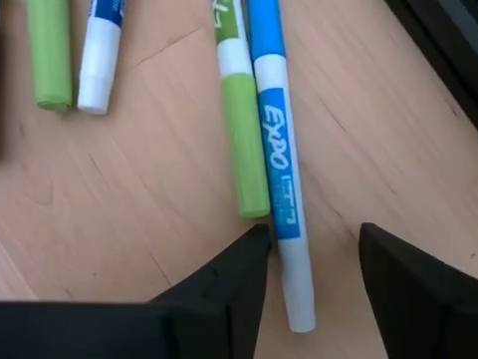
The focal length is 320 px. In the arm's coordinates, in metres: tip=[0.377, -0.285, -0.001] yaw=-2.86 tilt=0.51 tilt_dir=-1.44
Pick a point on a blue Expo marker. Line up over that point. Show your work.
Blue Expo marker: pixel (280, 150)
Going straight down, the gripper lands at: (310, 235)
Error right in the picture: about -0.011 m
Error up in the picture: about 0.026 m
Picture right, in the arm's axes = (cos(yaw), sin(yaw)) = (cos(-2.86), sin(-2.86)) = (-0.961, -0.278)
Picture up, in the arm's axes = (-sin(yaw), cos(yaw)) = (0.278, -0.961)
Move = error right * picture right + error up * picture up = -0.011 * (-0.961, -0.278) + 0.026 * (0.278, -0.961) = (0.018, -0.022) m
Goal = tip + move = (0.377, -0.285) + (0.018, -0.022) = (0.395, -0.307) m
Length of the move = sqrt(0.018^2 + (-0.022)^2) = 0.028 m
Lined up already (within 0.02 m)? 0.028 >= 0.02, so no
